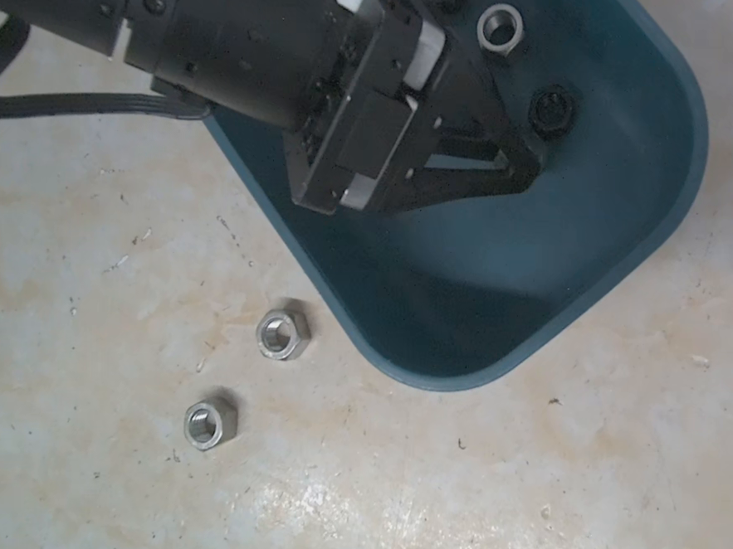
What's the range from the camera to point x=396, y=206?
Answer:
Roughly 20.8 centimeters from the viewpoint.
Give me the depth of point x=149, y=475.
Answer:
I'd say 35.5 centimeters.
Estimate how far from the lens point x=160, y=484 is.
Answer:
The camera is 35.1 centimeters from point x=160, y=484.
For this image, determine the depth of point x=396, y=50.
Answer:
17.0 centimeters, roughly.
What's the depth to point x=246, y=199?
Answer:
33.7 centimeters from the camera.
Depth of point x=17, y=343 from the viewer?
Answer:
Depth: 39.9 centimeters.
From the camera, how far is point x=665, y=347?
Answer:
23.7 centimeters or so.
